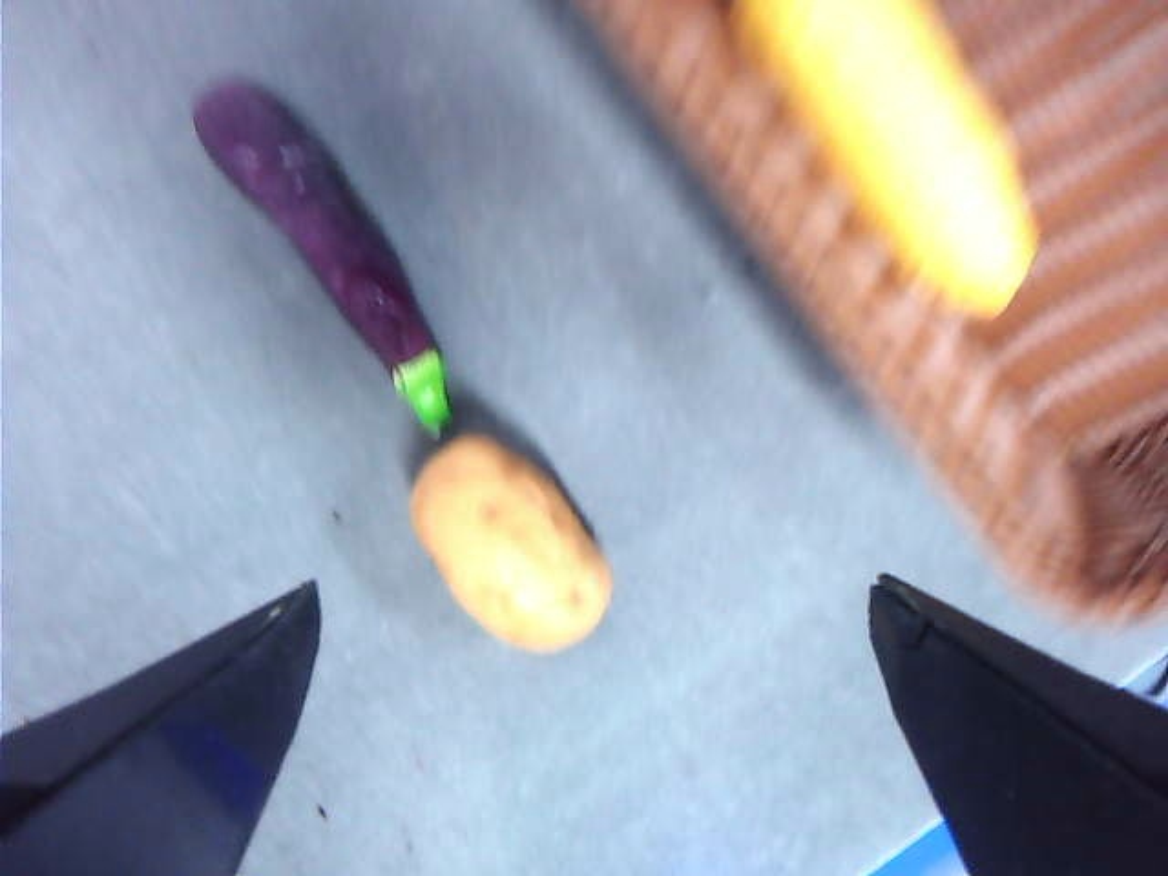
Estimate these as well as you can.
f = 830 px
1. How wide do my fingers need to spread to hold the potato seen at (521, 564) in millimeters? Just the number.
56
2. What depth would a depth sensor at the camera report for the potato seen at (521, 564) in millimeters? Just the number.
314
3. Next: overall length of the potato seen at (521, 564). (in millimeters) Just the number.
93
